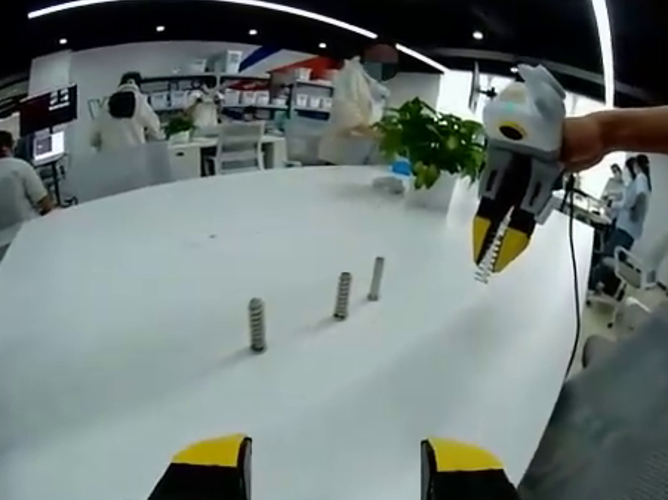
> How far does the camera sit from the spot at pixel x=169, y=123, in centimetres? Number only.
306.7
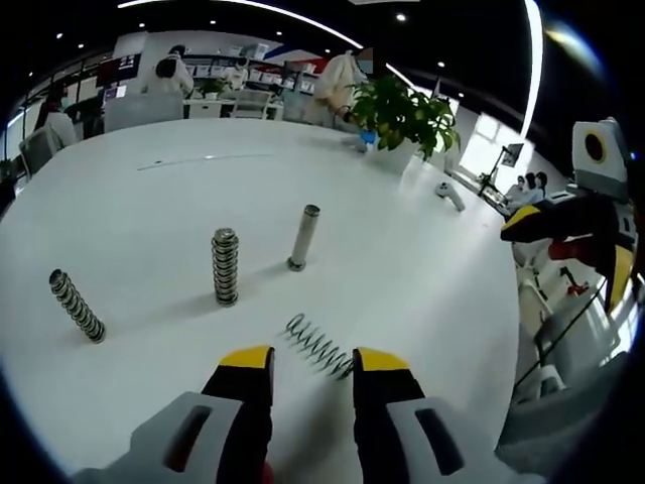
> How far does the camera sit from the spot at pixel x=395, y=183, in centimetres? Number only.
53.5
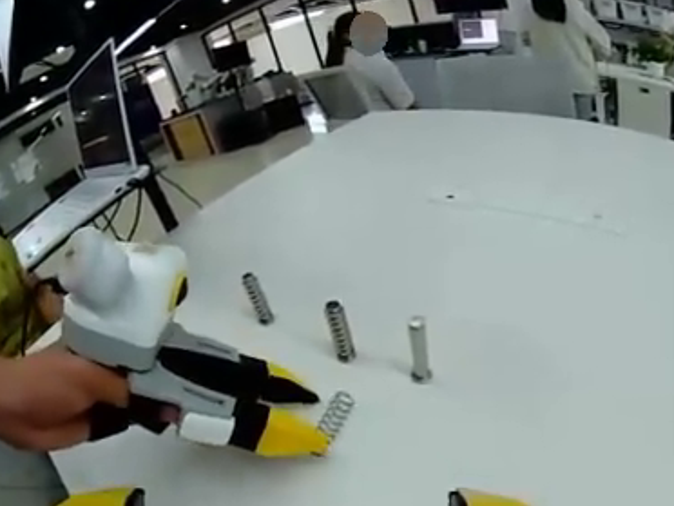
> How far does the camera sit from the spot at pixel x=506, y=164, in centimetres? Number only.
62.8
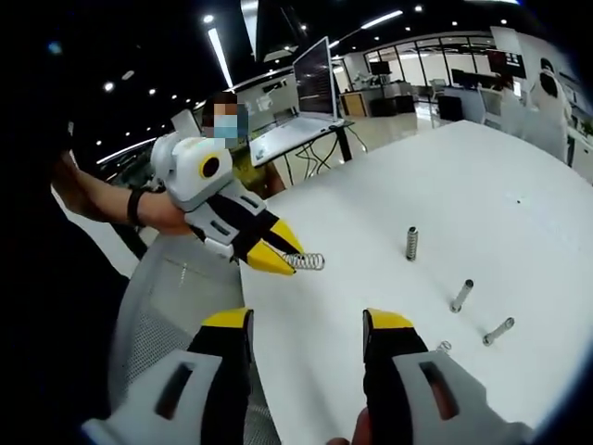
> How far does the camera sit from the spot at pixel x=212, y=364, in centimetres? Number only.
5.3
